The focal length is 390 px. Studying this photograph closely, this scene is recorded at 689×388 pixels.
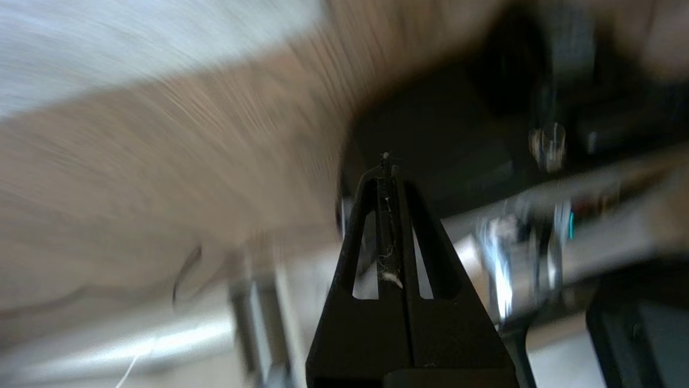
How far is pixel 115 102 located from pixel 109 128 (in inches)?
2.06

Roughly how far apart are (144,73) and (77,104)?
0.09 m

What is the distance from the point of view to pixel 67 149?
511 mm

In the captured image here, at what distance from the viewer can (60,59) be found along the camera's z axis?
384mm

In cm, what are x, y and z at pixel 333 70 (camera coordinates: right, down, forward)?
(-1.3, -16.7, 53.2)

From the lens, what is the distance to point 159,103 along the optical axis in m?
0.49

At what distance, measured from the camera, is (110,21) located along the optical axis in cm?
36.8

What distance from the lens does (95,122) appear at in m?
0.48

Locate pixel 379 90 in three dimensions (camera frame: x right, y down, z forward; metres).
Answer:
(0.055, -0.157, 0.600)

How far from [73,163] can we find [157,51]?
0.23 meters

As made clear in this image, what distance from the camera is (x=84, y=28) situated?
363mm

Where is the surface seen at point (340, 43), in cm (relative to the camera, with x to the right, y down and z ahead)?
(-0.4, -18.7, 49.0)

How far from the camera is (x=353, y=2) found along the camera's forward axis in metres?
0.43

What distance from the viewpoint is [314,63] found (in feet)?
1.68

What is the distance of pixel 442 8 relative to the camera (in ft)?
1.57
